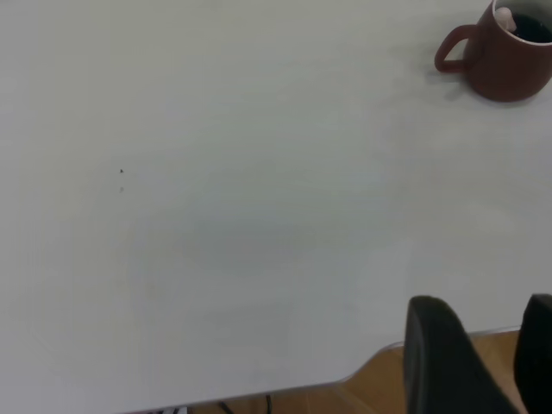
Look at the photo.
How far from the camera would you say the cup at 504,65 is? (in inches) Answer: 20.8 inches
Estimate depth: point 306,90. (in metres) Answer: 0.584 metres
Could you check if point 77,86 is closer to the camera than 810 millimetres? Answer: yes
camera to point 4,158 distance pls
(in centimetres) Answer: 54.8 centimetres
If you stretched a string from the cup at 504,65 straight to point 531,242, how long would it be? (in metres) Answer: 0.177 metres
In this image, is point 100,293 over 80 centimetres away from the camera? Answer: no
